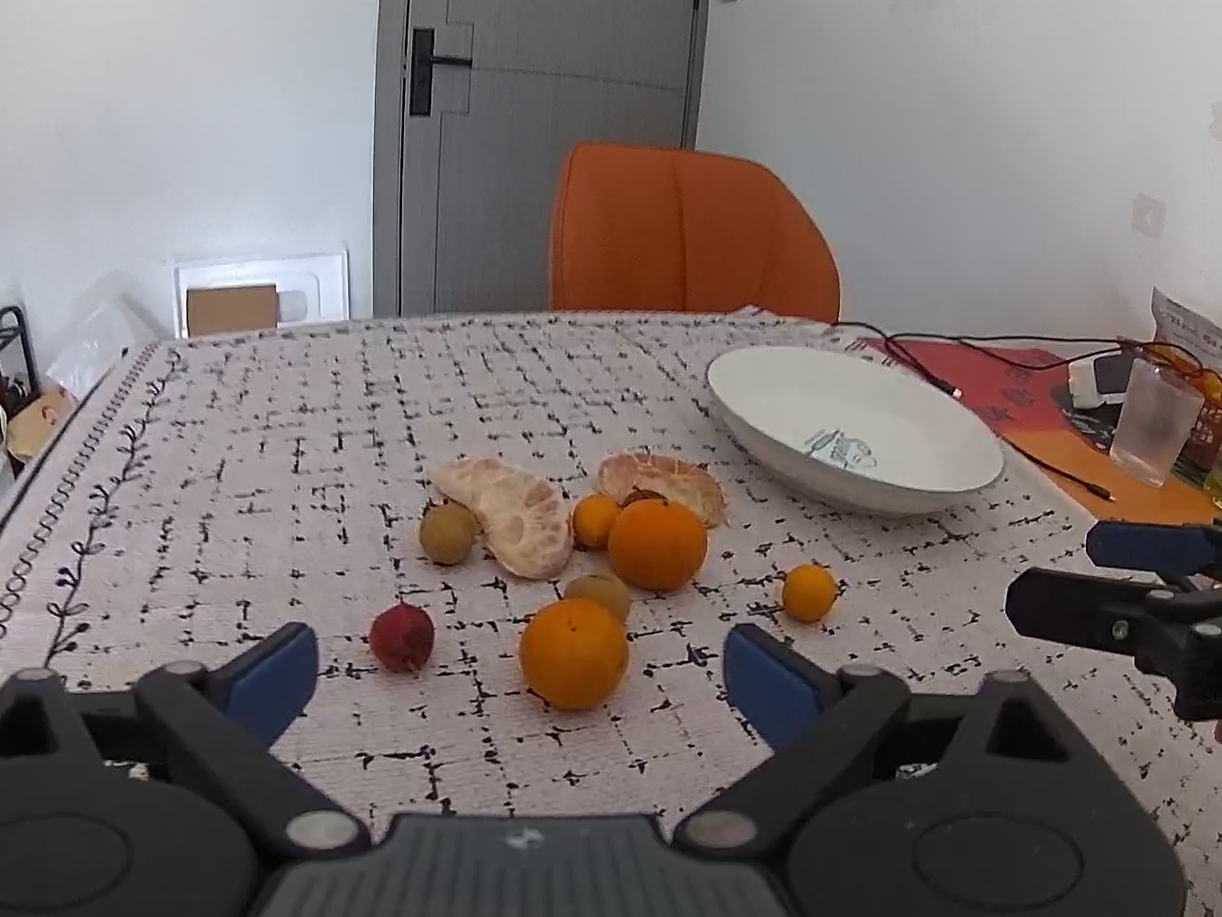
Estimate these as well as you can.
**Question:** Suppose the patterned cloth seen at <255, 454> gets flicked horizontally so it leaves the picture as soon as possible. Does it go right or left?
[A] right
[B] left
**Answer:** [B] left

**Question:** To centre the dark red fruit seen at <401, 637> in the shot, which way should the camera pan, right or left?
[A] right
[B] left
**Answer:** [B] left

